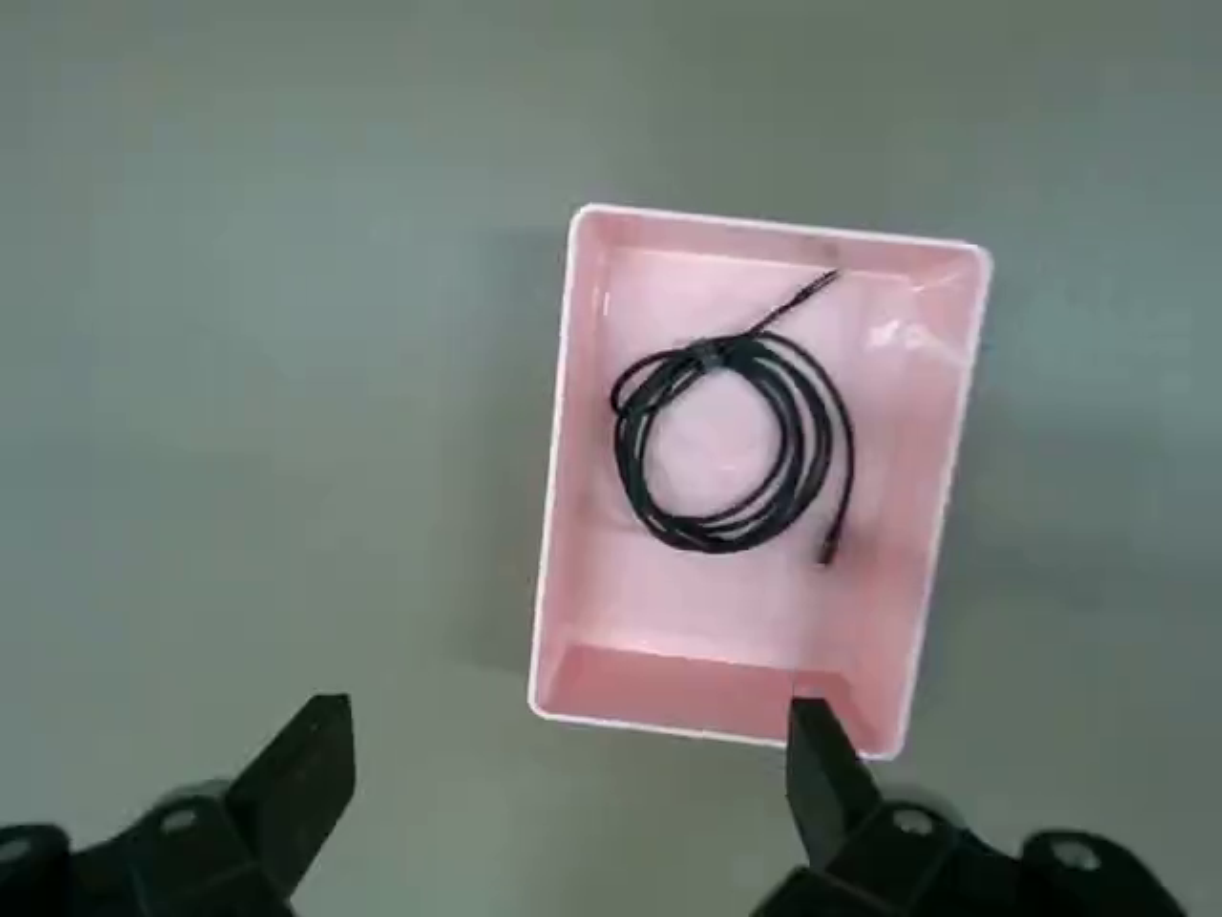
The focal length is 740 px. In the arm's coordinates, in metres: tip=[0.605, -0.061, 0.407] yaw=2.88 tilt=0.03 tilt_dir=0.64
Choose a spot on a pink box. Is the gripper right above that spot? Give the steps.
Pink box: pixel (659, 639)
Going straight down, the gripper lands at: (622, 460)
Error right in the picture ≈ 0.027 m
Error up in the picture ≈ -0.137 m
Picture right, in the arm's axes = (cos(yaw), sin(yaw)) = (cos(2.88), sin(2.88)) = (-0.966, 0.259)
Picture up, in the arm's axes = (-sin(yaw), cos(yaw)) = (-0.259, -0.966)
Move = error right * picture right + error up * picture up = 0.027 * (-0.966, 0.259) + (-0.137) * (-0.259, -0.966) = (0.009, 0.139) m
New position = tip + move = (0.605, -0.061) + (0.009, 0.139) = (0.614, 0.078) m
Length of the move = sqrt(0.009^2 + 0.139^2) = 0.139 m
Lined up (within 0.02 m)? 0.139 >= 0.02, so no
